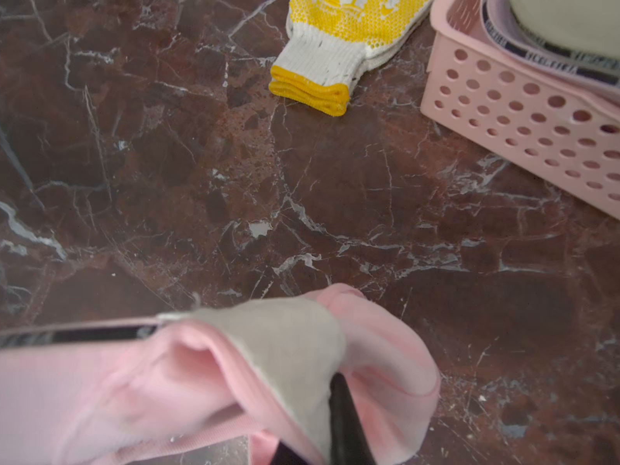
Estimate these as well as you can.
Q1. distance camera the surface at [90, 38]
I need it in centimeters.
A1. Somewhere near 32 cm.

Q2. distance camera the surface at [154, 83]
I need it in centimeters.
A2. Somewhere near 29 cm.

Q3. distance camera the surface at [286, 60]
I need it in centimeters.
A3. Somewhere near 24 cm.

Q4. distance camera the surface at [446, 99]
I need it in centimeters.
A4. Somewhere near 19 cm.

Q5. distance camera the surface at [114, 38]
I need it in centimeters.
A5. Somewhere near 31 cm.

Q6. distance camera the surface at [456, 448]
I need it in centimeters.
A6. Somewhere near 18 cm.

